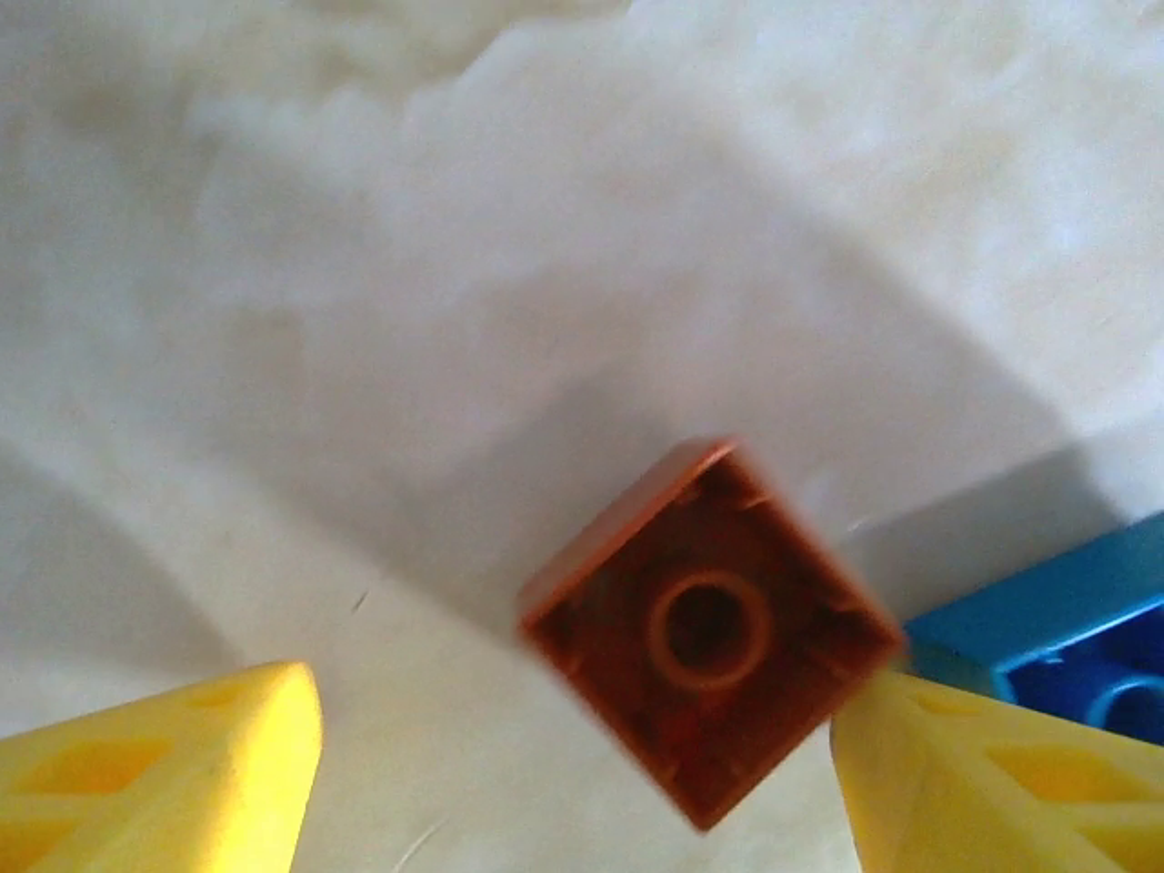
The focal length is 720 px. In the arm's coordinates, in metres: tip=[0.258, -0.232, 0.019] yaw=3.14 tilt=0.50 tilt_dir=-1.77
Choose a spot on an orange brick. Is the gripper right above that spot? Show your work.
Orange brick: pixel (710, 637)
Going straight down, the gripper lands at: (576, 703)
Error right in the picture ≈ 0.016 m
Error up in the picture ≈ 0.010 m
Picture right, in the arm's axes = (cos(yaw), sin(yaw)) = (cos(3.14), sin(3.14)) = (-1.000, 0.002)
Picture up, in the arm's axes = (-sin(yaw), cos(yaw)) = (-0.002, -1.000)
Move = error right × picture right + error up × picture up = 0.016 × (-1.000, 0.002) + 0.010 × (-0.002, -1.000) = (-0.016, -0.010) m
Goal = tip + move = (0.258, -0.232) + (-0.016, -0.010) = (0.242, -0.242) m
Distance to move = √((-0.016)² + (-0.010)²) = 0.019 m
Lined up (within 0.02 m)? 0.019 < 0.02, so yes
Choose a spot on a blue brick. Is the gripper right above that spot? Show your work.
Blue brick: pixel (1064, 628)
Going straight down, the gripper lands at: (576, 703)
Error right in the picture ≈ 0.058 m
Error up in the picture ≈ 0.012 m
Picture right, in the arm's axes = (cos(yaw), sin(yaw)) = (cos(3.14), sin(3.14)) = (-1.000, 0.002)
Picture up, in the arm's axes = (-sin(yaw), cos(yaw)) = (-0.002, -1.000)
Move = error right × picture right + error up × picture up = 0.058 × (-1.000, 0.002) + 0.012 × (-0.002, -1.000) = (-0.058, -0.012) m
Goal = tip + move = (0.258, -0.232) + (-0.058, -0.012) = (0.200, -0.244) m
Distance to move = √((-0.058)² + (-0.012)²) = 0.059 m
Lined up (within 0.02 m)? 0.059 ≥ 0.02, so no
